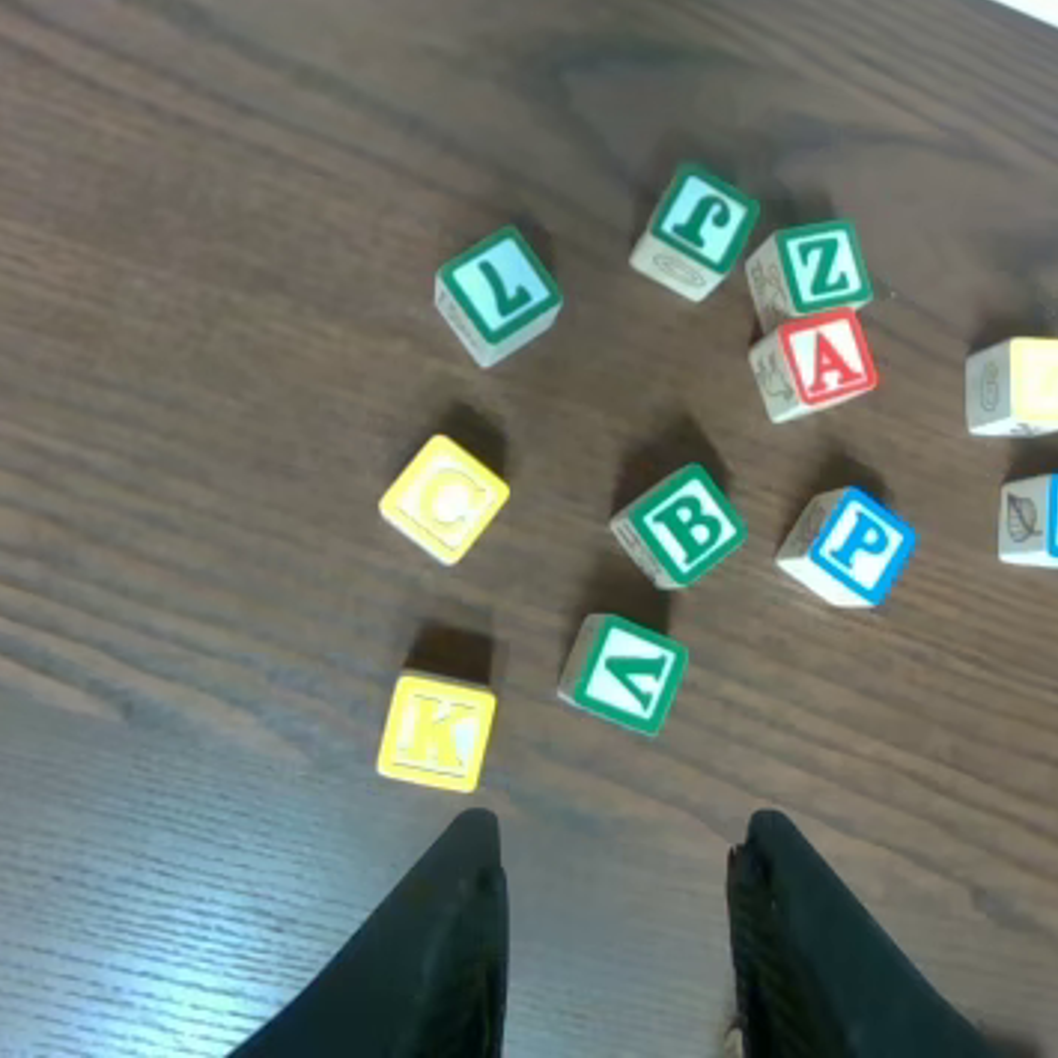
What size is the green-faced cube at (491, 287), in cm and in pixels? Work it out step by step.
Real size: about 3.4 cm
Opposite edges: (465, 250), (528, 340)
Size in the image = sqrt((528 - 465)^2 + (340 - 250)^2) = 110 px
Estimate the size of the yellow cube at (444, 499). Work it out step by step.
Real size: about 3.0 cm
Opposite edges: (414, 538), (474, 461)
Size in the image = sqrt((474 - 414)^2 + (538 - 461)^2) = 98 px
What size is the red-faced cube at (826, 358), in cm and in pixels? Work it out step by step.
Real size: about 3.9 cm
Opposite edges: (757, 381), (864, 346)
Size in the image = sqrt((864 - 757)^2 + (381 - 346)^2) = 113 px
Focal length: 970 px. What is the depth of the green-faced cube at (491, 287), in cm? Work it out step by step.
Depth = focal length * real size / size in the image = 970 * 3.4 / 110 = 30.0 cm
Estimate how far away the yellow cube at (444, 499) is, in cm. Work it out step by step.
Depth = focal length * real size / size in the image = 970 * 3.0 / 98 = 29.7 cm
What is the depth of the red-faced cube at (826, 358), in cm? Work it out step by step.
Depth = focal length * real size / size in the image = 970 * 3.9 / 113 = 33.5 cm
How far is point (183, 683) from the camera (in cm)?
30.5
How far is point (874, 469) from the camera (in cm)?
35.9
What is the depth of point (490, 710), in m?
0.294
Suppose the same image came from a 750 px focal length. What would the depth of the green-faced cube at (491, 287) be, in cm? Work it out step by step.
Depth = focal length * real size / size in the image = 750 * 3.4 / 110 = 23.2 cm
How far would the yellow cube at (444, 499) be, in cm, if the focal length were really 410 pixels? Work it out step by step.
Depth = focal length * real size / size in the image = 410 * 3.0 / 98 = 12.6 cm
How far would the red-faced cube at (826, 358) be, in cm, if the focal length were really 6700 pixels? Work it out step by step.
Depth = focal length * real size / size in the image = 6700 * 3.9 / 113 = 231.2 cm
